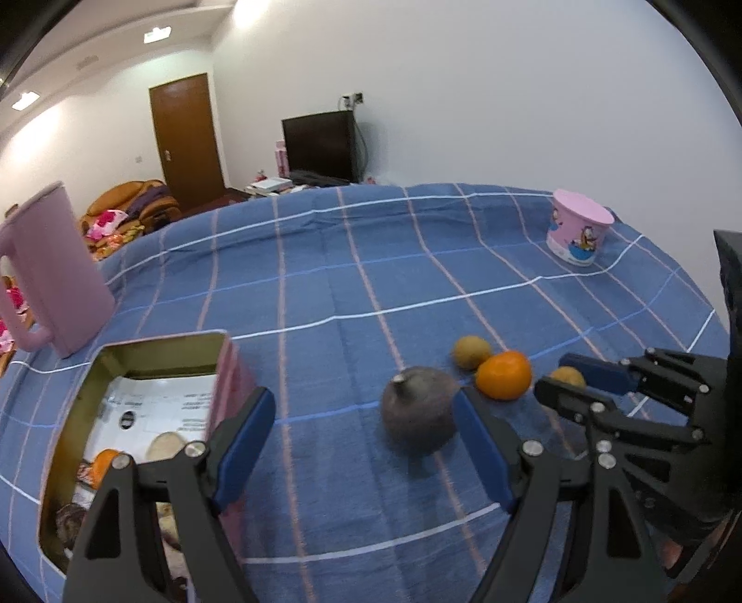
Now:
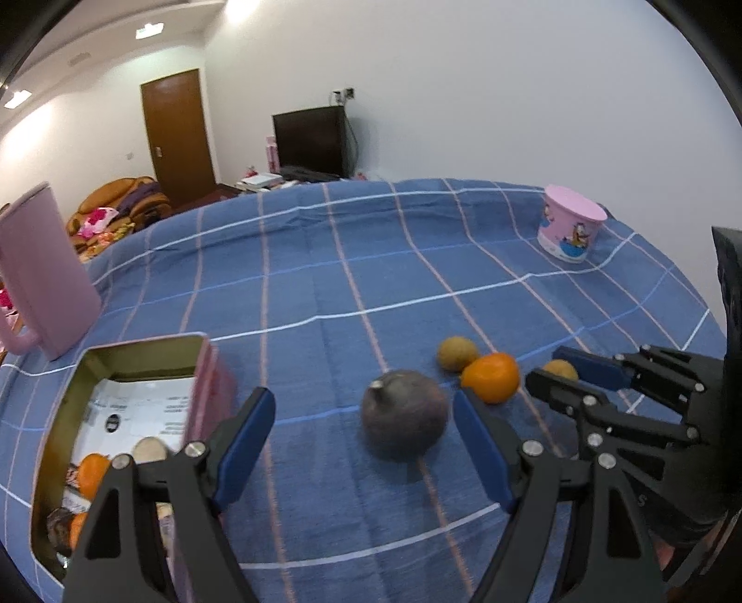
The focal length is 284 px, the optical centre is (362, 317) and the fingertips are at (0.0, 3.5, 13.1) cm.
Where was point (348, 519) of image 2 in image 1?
[368, 512]
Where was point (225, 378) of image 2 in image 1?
[245, 375]
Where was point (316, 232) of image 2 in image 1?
[331, 235]
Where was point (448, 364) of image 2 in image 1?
[463, 362]
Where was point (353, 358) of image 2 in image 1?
[370, 357]
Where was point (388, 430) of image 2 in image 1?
[407, 425]
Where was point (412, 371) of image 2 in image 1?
[430, 368]
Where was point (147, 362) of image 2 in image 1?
[163, 359]
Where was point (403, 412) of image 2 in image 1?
[423, 406]
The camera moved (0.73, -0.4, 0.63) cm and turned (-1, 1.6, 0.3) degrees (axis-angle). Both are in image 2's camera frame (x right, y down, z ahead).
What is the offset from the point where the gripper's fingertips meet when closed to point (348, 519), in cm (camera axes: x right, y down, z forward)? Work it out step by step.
In image 1: (368, 512)
Lens distortion: too large to triangulate
Depth by eye ≈ 12.4 cm
Right of the camera ≈ -0.8 cm
Down from the camera ≈ 10.8 cm
Offset = (right, down, depth) - fingertips = (-0.8, 10.8, 12.4) - (0.0, 3.5, 13.1) = (-0.8, 7.3, -0.7) cm
If I closed now, would that point be between the fingertips? no
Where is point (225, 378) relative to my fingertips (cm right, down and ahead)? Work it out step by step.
In image 1: (245, 375)
Lens distortion: too large to triangulate
Depth by eye ≈ 17.6 cm
Right of the camera ≈ -9.5 cm
Down from the camera ≈ 4.2 cm
Offset = (right, down, depth) - fingertips = (-9.5, 4.2, 17.6) - (0.0, 3.5, 13.1) = (-9.5, 0.7, 4.5) cm
If I closed now, would that point be between the fingertips? no
